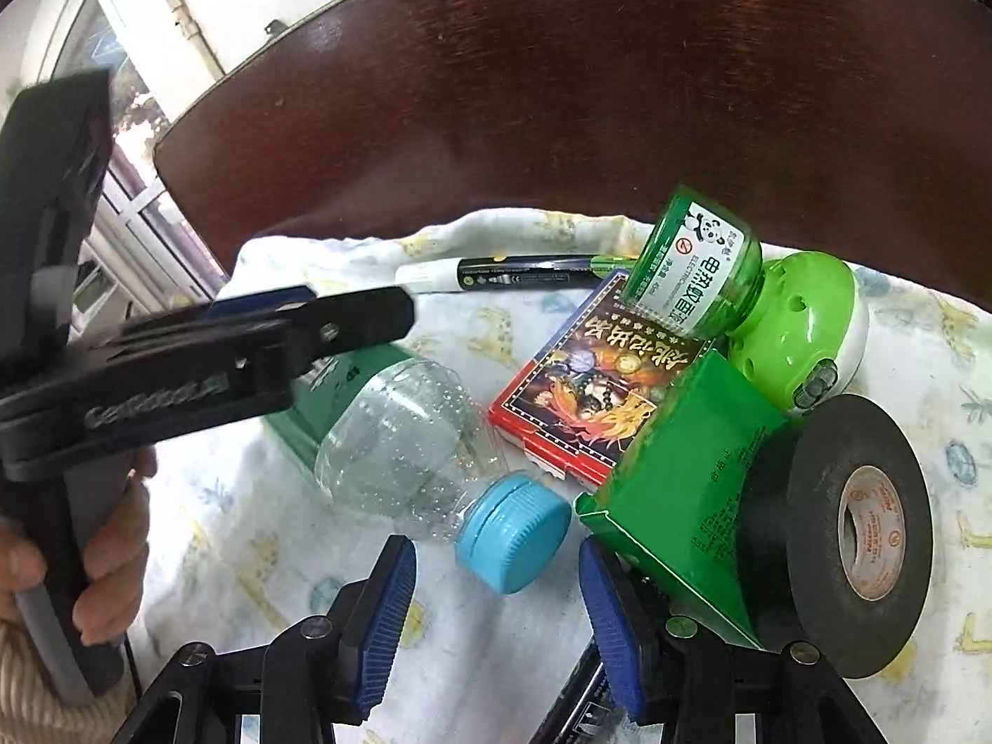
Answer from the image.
> Please tell me whether the patterned cloth or the bottle at [412, 451] is farther from the camera.
The patterned cloth, it's more distant.
> Quick check: width of the bottle at [412, 451]? Measure in cm.
Probably around 3.8 centimeters.
> If you stretched a string from the bottle at [412, 451] straight to the patterned cloth at [252, 553], how long would it be? Measure in cm.
~11.0 centimeters
